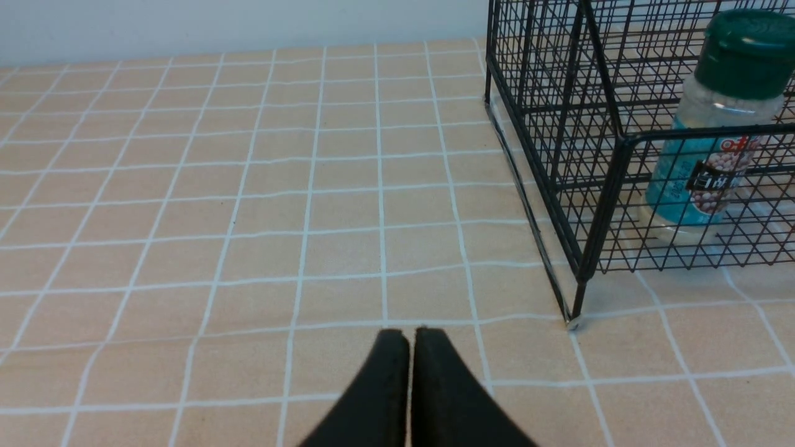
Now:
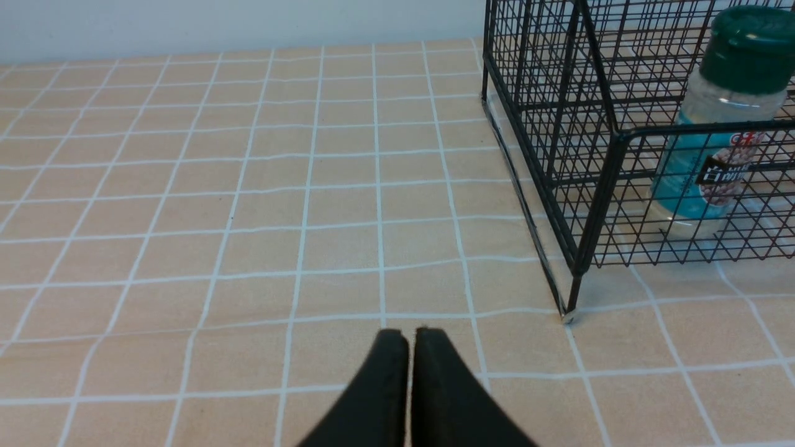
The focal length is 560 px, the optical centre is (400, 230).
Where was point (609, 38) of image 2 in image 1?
[614, 40]
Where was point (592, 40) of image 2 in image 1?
[596, 42]
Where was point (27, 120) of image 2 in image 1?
[28, 124]
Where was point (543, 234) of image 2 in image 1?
[547, 238]
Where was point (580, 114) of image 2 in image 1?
[584, 117]
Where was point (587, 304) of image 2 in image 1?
[592, 310]
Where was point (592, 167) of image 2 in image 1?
[597, 171]
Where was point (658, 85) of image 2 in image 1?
[664, 88]
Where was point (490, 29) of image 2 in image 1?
[493, 31]
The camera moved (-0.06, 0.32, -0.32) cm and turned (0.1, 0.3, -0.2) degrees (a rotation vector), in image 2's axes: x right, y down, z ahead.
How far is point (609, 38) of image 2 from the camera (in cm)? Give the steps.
In image 1: (614, 40)
Lens distortion: small
Without the rotation = (614, 40) rotated by (-0.1, -0.3, 0.2) degrees = (611, 42)
Disparity in y = 42 - 38 = 4 px, too small to triangulate
Depth ≈ 54.4 cm
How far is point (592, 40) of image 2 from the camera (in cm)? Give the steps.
In image 1: (596, 42)
Lens distortion: small
Without the rotation = (596, 42) rotated by (-0.1, -0.3, 0.2) degrees = (593, 44)
Disparity in y = 44 - 40 = 4 px, too small to triangulate
Depth ≈ 22.6 cm
